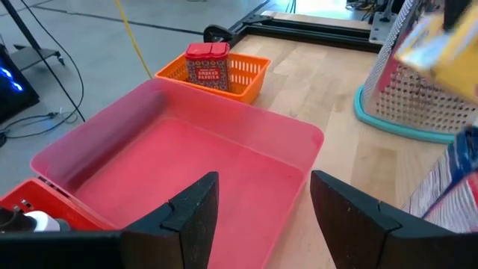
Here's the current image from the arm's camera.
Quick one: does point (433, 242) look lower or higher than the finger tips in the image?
lower
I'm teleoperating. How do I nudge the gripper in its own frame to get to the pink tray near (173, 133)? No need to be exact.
left: 0.11 m, down: 0.06 m, forward: 0.24 m
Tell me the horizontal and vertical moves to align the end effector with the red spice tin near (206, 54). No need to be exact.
left: 0.06 m, up: 0.05 m
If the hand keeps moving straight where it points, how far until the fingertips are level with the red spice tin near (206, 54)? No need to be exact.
about 0.28 m
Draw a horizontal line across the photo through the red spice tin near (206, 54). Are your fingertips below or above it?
below
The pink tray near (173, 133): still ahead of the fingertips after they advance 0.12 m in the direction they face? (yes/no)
yes
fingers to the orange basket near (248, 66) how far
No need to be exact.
about 0.33 m
